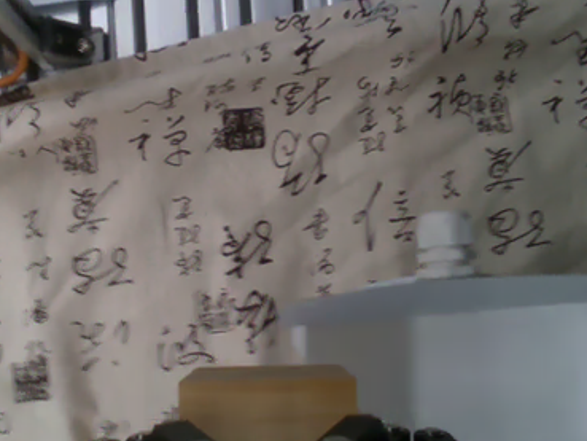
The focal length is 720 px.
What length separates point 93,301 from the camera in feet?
1.657

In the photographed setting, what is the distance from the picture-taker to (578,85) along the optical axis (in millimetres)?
534

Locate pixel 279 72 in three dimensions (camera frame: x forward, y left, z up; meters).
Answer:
(0.485, 0.010, 0.100)

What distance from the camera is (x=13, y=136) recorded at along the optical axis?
46.7 cm

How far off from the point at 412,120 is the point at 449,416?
22.1cm

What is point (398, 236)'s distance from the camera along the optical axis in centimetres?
51.9

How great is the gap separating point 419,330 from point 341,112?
7.26 inches

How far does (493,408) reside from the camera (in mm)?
398

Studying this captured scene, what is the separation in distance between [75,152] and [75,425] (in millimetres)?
193

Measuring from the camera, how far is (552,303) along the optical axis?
332 mm

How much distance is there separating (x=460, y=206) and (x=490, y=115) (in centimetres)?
7.1

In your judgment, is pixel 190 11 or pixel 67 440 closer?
pixel 67 440

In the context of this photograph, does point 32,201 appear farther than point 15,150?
Yes

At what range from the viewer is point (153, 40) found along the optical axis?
0.531 metres

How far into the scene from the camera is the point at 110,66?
1.706ft

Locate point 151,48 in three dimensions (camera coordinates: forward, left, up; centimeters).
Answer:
(53.1, 10.5, 12.7)

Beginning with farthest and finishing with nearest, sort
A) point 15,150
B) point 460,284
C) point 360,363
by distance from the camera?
1. point 15,150
2. point 360,363
3. point 460,284

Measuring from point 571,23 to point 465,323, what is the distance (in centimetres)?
24.3

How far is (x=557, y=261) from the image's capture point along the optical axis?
0.519 metres

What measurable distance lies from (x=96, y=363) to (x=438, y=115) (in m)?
0.303

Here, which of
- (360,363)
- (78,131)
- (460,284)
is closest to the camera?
(460,284)

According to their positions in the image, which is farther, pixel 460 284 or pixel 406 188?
pixel 406 188

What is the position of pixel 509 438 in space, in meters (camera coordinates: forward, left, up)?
(0.394, -0.118, -0.119)
